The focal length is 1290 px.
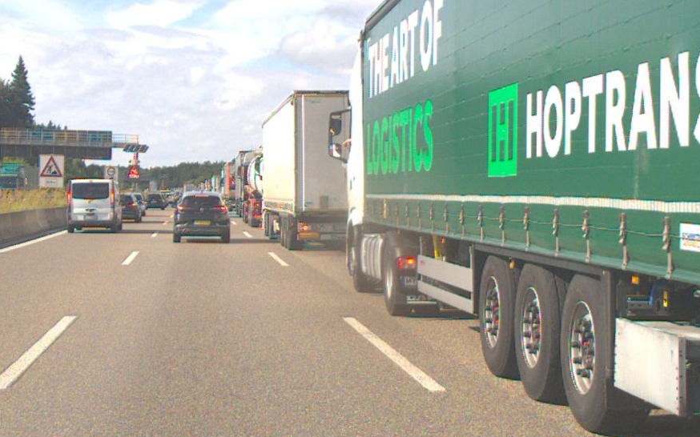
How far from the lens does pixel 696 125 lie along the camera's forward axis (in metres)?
6.46

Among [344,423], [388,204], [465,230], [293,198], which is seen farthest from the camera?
[293,198]

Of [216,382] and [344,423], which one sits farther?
[216,382]

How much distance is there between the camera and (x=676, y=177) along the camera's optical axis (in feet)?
22.8

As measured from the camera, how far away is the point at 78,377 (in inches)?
427

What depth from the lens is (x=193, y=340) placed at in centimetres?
1350

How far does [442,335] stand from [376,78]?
15.9 feet

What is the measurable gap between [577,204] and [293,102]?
24311 millimetres

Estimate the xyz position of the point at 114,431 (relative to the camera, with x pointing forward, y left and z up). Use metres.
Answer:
(8.39, 1.54, -1.33)

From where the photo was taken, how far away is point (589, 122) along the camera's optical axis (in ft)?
27.9

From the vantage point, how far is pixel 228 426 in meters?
8.56

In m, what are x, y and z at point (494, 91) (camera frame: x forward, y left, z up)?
(11.13, -1.22, 1.03)

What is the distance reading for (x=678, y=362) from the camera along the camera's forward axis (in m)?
7.10

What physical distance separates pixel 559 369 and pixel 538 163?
1428 millimetres

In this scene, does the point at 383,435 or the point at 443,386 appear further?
the point at 443,386

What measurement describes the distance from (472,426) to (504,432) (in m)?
0.29

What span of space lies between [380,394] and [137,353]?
3.25 m

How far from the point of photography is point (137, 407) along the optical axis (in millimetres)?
9282

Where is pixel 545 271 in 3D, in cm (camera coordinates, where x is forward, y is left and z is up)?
(983, -145, -38)

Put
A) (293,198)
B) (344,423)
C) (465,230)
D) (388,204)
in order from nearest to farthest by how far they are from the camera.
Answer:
(344,423) < (465,230) < (388,204) < (293,198)

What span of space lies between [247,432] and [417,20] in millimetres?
7508

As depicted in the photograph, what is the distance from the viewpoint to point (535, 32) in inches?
386

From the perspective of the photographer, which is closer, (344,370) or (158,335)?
(344,370)
